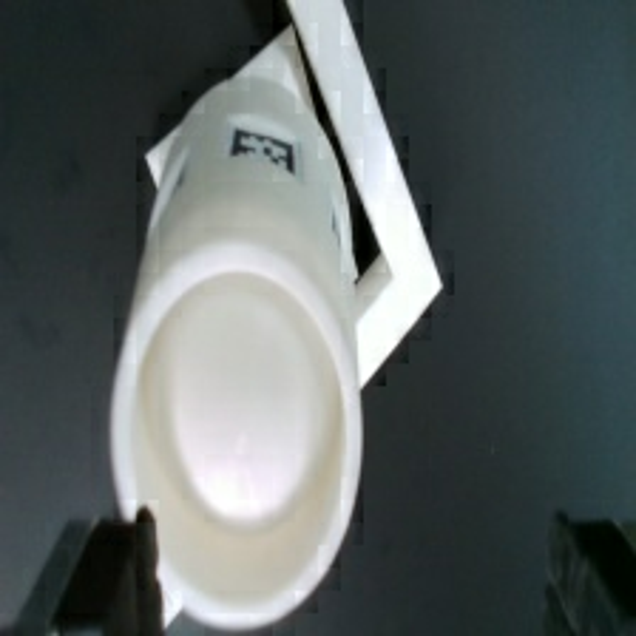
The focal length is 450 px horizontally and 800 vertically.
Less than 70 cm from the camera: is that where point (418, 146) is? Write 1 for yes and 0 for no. 1
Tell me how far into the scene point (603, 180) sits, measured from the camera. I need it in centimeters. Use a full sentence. In camera coordinates, point (603, 180) has a depth of 27.9 cm.
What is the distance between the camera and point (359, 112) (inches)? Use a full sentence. Point (359, 112) is at a depth of 8.8 in.
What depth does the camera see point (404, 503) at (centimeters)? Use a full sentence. From the viewpoint of this photo, point (404, 503) is 30.7 cm away.
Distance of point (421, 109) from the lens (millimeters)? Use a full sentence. The distance from the camera to point (421, 109) is 259 mm.
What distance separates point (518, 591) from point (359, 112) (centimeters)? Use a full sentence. The Euclidean distance from point (518, 591) to point (359, 112) measures 23.8 cm.
